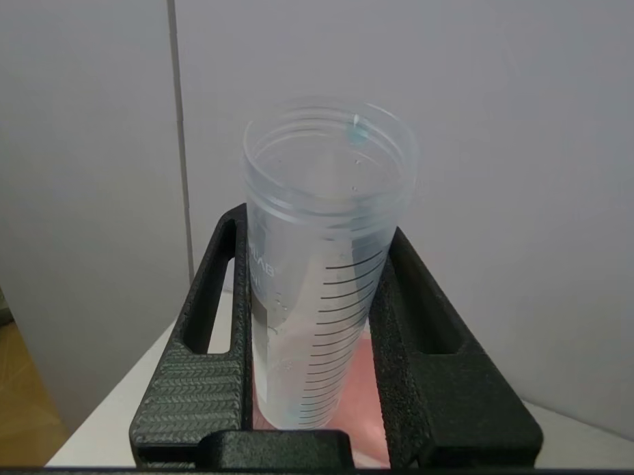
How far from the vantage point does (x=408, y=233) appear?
32.6 centimetres

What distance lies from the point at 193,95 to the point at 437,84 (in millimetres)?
169

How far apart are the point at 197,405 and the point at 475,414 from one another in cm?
4.2

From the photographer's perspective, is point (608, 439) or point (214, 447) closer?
point (214, 447)

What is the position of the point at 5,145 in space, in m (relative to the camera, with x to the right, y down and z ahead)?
(-0.321, -0.095, 0.417)

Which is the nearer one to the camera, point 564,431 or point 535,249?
point 535,249

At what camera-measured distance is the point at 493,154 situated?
0.276 meters

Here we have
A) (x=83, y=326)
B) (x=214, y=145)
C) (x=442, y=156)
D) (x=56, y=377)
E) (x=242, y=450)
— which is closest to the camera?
(x=242, y=450)

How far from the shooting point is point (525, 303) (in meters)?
0.330

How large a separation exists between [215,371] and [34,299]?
25.54 inches

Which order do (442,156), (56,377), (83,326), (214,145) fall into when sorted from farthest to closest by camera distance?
(56,377)
(83,326)
(214,145)
(442,156)

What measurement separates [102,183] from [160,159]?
8.3 cm

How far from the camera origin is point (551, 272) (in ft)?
1.013

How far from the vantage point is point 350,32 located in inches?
10.24

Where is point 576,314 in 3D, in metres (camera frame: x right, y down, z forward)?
(0.176, 0.052, 0.321)

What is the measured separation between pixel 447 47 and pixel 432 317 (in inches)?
8.11

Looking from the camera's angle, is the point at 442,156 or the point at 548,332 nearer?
the point at 442,156

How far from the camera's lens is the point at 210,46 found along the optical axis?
0.950ft

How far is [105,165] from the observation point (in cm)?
38.3

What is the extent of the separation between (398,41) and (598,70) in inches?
3.96

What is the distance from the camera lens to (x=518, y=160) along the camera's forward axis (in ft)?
0.897

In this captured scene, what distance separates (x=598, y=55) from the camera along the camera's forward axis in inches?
9.18

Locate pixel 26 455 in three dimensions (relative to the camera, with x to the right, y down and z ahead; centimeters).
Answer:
(-65.3, 49.4, 92.4)
